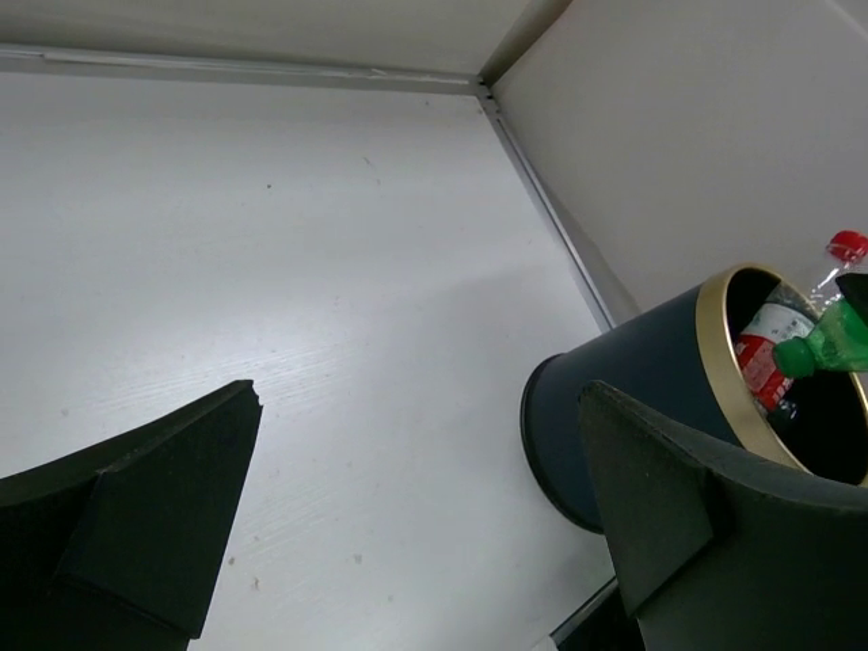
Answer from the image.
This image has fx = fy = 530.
- How much approach distance remains between the fingertips and the bin at (644,358) in m? Tell me briefly.
- That'd be 0.212 meters.
- For alignment with the bin at (644,358), would you move the gripper left or right? Tell me briefly.
- right
